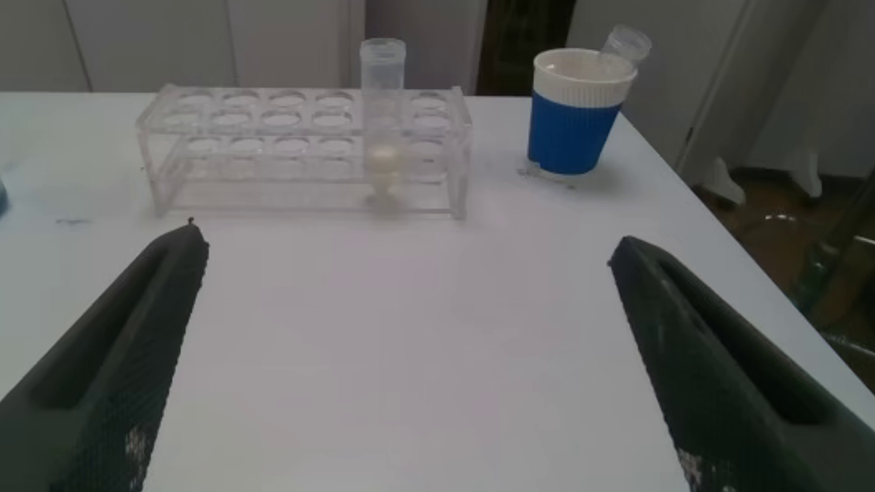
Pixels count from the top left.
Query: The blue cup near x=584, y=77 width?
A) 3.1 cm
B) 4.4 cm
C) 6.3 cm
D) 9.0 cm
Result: C)
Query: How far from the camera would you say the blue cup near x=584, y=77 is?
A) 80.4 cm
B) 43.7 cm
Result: B)
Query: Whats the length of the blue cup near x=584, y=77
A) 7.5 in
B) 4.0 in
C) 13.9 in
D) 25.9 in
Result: B)
